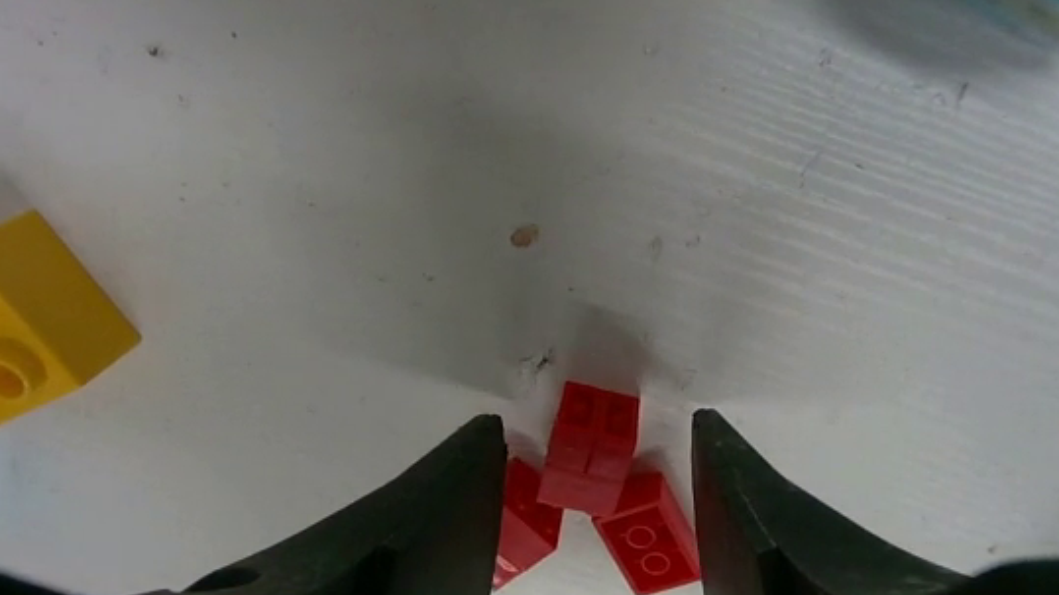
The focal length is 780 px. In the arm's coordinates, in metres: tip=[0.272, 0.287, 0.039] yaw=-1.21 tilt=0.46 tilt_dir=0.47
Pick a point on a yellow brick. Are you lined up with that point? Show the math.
Yellow brick: pixel (59, 330)
Going straight down, the gripper lands at: (597, 428)
Error right in the picture ≈ -0.100 m
Error up in the picture ≈ 0.022 m
Picture right, in the arm's axes = (cos(yaw), sin(yaw)) = (cos(-1.21), sin(-1.21)) = (0.353, -0.936)
Picture up, in the arm's axes = (-sin(yaw), cos(yaw)) = (0.936, 0.353)
Move = error right × picture right + error up × picture up = -0.100 × (0.353, -0.936) + 0.022 × (0.936, 0.353) = (-0.015, 0.101) m
Goal = tip + move = (0.272, 0.287) + (-0.015, 0.101) = (0.257, 0.388) m
Length of the move = √((-0.015)² + 0.101²) = 0.102 m
Lined up (within 0.02 m)? 0.102 ≥ 0.02, so no
